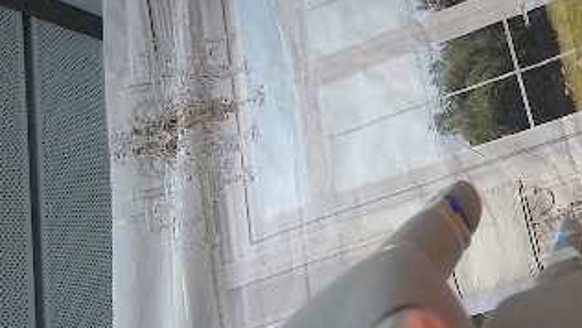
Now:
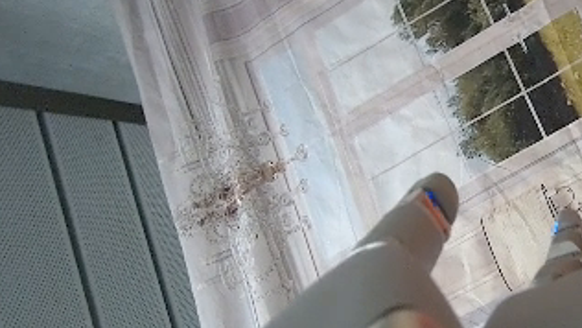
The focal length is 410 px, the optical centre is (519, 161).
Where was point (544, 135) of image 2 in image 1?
[532, 124]
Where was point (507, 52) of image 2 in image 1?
[506, 23]
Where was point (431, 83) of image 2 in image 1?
[415, 43]
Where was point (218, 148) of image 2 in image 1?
[174, 74]
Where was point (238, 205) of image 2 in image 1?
[179, 140]
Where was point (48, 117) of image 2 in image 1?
[33, 21]
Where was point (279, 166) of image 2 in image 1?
[232, 106]
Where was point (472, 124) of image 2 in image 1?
[452, 96]
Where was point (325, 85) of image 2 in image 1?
[299, 25]
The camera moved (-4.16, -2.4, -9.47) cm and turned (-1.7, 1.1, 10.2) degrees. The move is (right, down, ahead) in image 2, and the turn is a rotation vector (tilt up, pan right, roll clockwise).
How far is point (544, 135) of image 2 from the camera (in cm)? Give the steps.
Match in image 1: (532, 124)
Lens distortion: small
With the camera's turn undone = (532, 124) rotated by (1.7, -1.1, -10.2) degrees = (516, 111)
Shift in x = 516 − 544 = -28 px
Pixels from centre = 516 − 519 = -3 px
Depth = (focal length × move right − pixels from centre × move ahead) / shift = (410 × (-4.16) − (-3) × (-9.47)) / (-28) = (-1705.6 − 28.41) / (-28) = -1734.01 / (-28) = 61.9 cm
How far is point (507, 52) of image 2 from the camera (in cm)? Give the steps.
Match in image 1: (506, 23)
Lens distortion: small, but non-square pixels can throw off triangulation
Depth ≈ 65.1 cm
